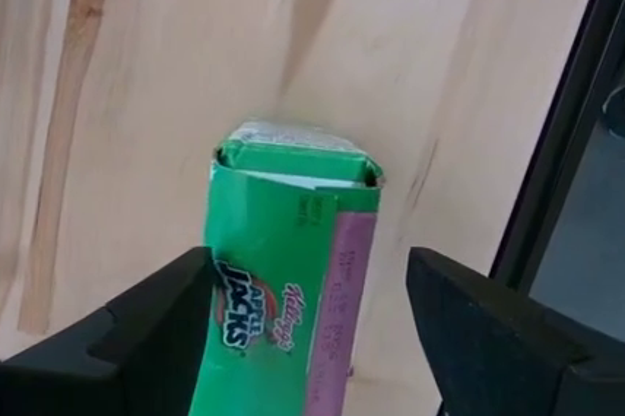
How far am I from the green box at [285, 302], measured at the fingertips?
0.4 inches, roughly.
